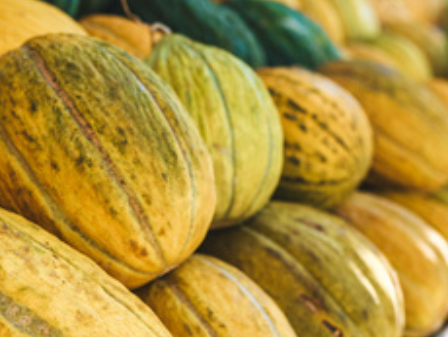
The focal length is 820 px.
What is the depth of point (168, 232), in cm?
73.2
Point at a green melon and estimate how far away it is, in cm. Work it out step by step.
Position in the image: (226, 123)
Edge pixels: (182, 36), (263, 205)
Span in pixels = sqrt((263 - 182)^2 + (205 - 36)^2) = 187 px
Actual span ≈ 20.5 cm
Depth = focal length * actual span / span in pixels = 820 * 20.5 / 187 = 89.9 cm
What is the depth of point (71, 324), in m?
0.635
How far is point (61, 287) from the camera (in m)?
0.650
